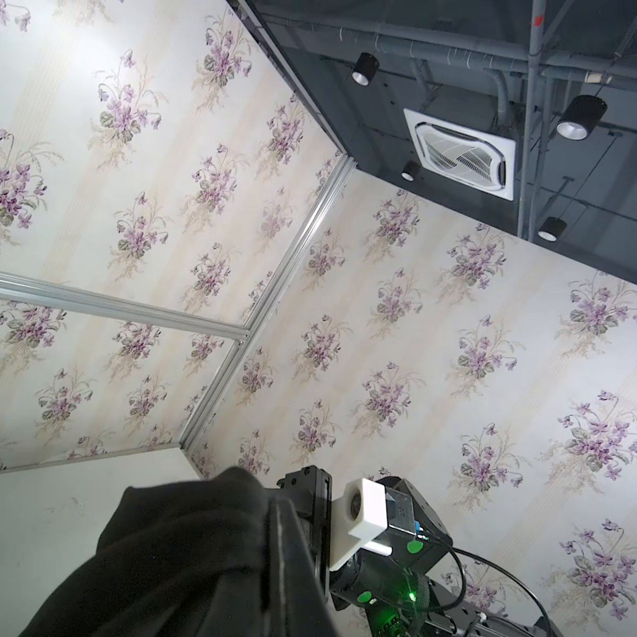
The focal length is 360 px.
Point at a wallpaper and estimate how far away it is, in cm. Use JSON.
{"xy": [574, 410], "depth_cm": 67.4}
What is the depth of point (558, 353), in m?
0.70
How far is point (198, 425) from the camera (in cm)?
113.4
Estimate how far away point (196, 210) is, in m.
0.79
